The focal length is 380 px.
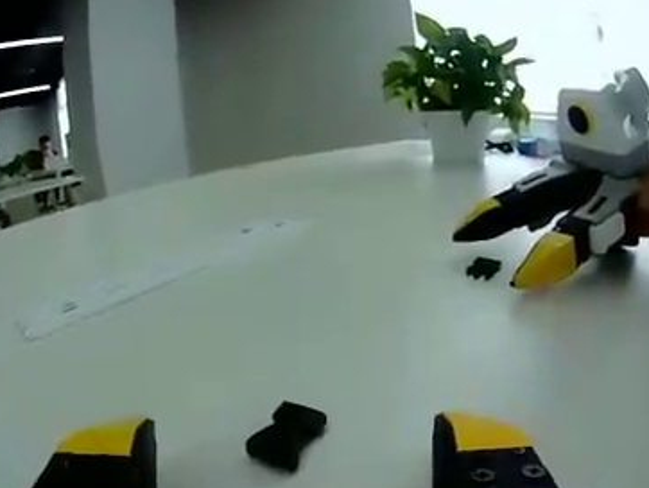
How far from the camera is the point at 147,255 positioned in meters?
0.347

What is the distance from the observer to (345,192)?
1.905 ft

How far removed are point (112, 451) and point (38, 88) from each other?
6018mm

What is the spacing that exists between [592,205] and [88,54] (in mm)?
3400

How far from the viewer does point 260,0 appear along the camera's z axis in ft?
9.109

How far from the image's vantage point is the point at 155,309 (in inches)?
9.37

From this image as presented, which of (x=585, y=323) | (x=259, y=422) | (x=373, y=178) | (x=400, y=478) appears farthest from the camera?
(x=373, y=178)

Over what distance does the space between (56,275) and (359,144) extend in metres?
2.600

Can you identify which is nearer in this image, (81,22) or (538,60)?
(538,60)

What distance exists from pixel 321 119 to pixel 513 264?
273.8 cm

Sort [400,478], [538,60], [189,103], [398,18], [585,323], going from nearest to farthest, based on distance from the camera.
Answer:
[400,478] < [585,323] < [538,60] < [398,18] < [189,103]

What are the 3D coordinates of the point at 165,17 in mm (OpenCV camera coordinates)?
(-1384, -2078, 2787)

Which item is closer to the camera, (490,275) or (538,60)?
(490,275)

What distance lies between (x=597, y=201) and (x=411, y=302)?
16.8 cm

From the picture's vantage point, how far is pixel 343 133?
9.097 ft

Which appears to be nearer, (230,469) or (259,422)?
(230,469)

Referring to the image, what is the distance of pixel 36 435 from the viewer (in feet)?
0.381

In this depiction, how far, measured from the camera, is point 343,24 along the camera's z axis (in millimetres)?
2451

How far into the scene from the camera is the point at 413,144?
1470mm

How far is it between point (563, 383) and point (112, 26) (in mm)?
3532

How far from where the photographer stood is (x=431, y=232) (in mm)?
374

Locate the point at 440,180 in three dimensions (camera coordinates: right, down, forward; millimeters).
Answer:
(209, -113, 657)

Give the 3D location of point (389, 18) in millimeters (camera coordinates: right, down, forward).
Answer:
(484, -1528, 2252)
